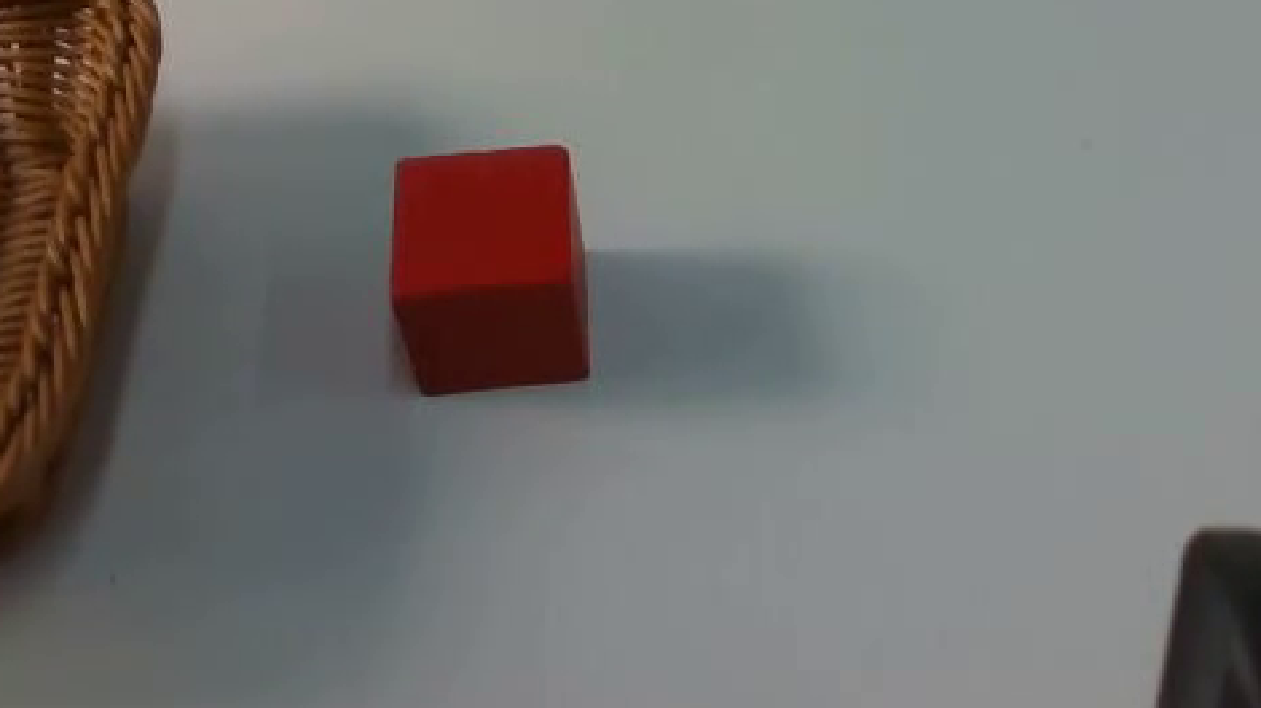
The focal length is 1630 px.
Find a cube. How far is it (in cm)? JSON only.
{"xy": [486, 288], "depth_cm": 43.3}
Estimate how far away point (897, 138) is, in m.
0.525
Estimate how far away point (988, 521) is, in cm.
43.3
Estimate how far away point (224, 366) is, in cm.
48.3
